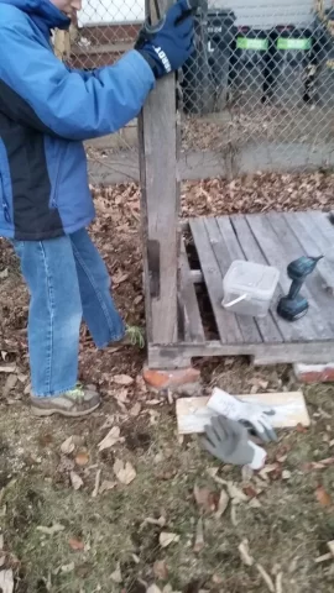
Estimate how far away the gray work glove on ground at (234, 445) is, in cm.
276.2
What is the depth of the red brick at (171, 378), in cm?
314.6
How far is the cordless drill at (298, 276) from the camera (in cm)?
320.1
